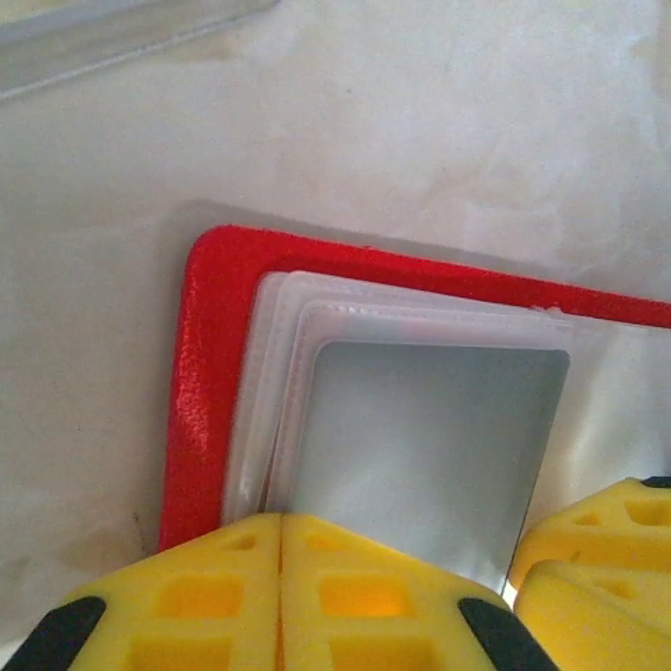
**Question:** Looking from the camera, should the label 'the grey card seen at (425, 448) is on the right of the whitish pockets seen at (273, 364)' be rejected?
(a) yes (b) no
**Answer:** b

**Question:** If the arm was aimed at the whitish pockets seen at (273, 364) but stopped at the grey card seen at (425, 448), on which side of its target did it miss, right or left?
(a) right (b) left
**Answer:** a

